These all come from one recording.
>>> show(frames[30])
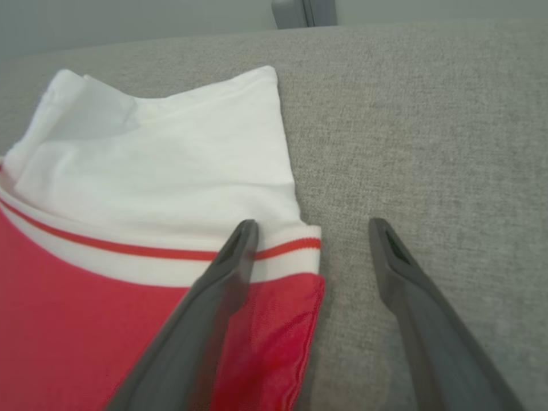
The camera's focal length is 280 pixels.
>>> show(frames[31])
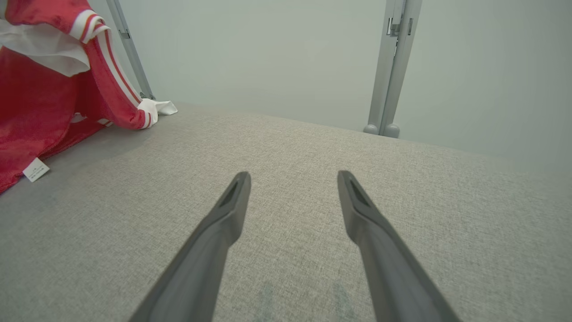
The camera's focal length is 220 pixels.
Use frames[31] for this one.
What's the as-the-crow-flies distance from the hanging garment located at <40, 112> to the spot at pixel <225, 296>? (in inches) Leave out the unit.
14
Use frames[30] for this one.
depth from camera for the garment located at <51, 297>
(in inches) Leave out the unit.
5
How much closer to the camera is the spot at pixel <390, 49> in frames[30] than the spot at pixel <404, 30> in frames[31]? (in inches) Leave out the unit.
14
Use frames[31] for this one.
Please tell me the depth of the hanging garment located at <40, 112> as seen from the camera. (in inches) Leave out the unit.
11
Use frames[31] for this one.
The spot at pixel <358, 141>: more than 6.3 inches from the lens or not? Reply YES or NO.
YES
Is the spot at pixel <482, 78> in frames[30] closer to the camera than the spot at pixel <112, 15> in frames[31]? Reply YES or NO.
YES
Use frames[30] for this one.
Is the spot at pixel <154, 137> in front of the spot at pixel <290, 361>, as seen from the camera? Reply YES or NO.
NO
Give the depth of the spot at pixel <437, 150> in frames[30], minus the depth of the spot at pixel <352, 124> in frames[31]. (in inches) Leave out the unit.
-21
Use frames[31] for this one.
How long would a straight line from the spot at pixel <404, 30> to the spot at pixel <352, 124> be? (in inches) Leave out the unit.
10
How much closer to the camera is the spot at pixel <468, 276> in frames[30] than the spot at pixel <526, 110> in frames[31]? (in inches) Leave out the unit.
15
